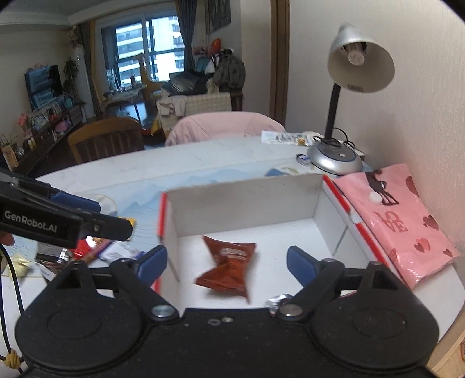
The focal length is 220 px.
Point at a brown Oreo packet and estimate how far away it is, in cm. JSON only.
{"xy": [230, 267], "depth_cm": 28.7}
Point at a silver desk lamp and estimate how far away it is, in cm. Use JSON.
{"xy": [334, 160], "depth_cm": 55.5}
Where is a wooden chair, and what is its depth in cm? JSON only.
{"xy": [107, 142], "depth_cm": 103.3}
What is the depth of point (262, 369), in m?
0.037
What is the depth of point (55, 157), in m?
2.551
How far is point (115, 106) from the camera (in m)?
3.057
